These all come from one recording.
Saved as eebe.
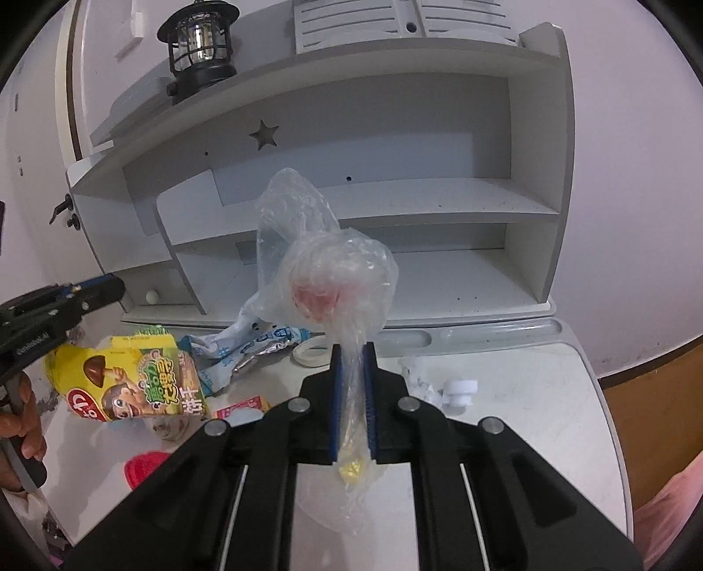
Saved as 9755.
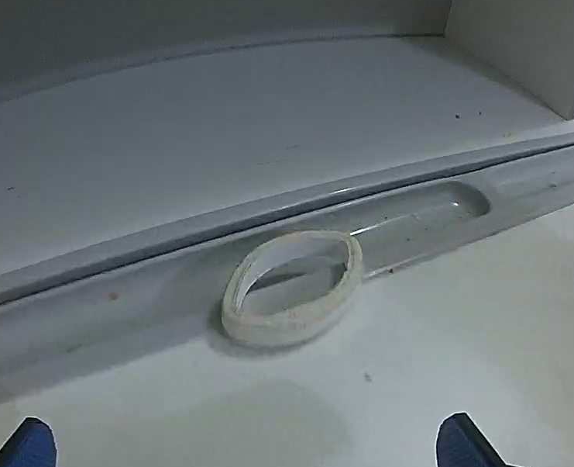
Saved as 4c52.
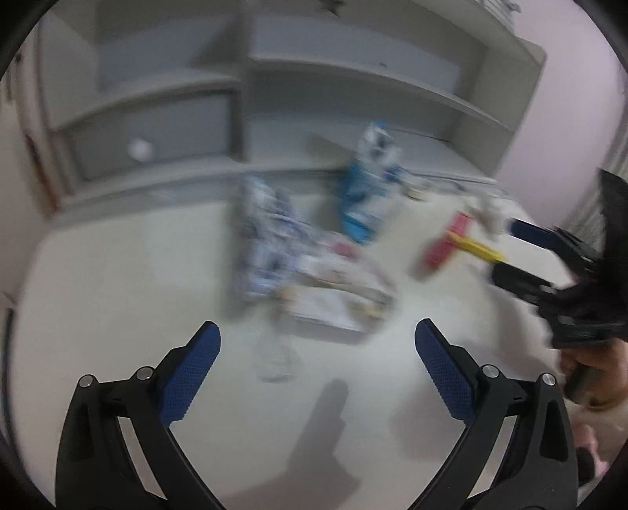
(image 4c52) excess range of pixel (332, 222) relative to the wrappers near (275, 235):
2.8 inches
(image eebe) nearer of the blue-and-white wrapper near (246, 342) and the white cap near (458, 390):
the white cap
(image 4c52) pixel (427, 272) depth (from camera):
8.4 inches
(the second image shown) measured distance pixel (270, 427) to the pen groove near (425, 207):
5.2 inches
